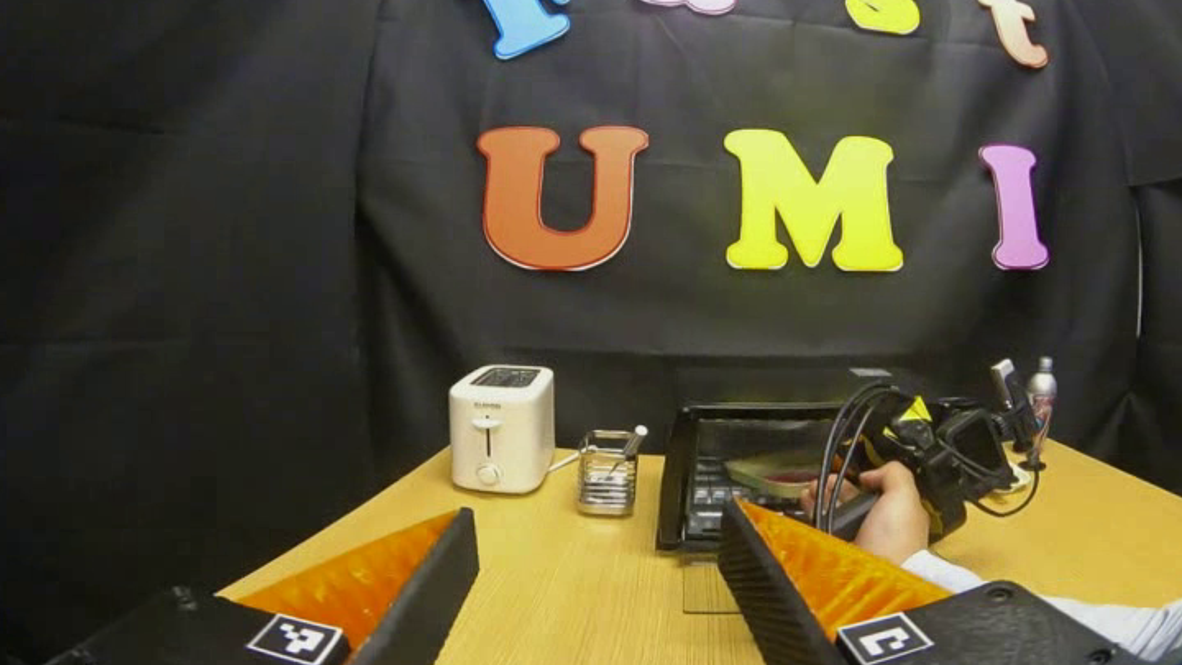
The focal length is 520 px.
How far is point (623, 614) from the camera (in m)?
0.365
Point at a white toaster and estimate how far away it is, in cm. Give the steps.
Pixel: (504, 391)
Edge pixels: (450, 429), (552, 429)
Apparent size = 552 - 450 = 102 px
True size ≈ 12.6 cm
Distance from the camera = focal length × true size / apparent size = 520 × 12.6 / 102 = 64.2 cm
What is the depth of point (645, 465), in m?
0.717
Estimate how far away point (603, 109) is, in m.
0.906
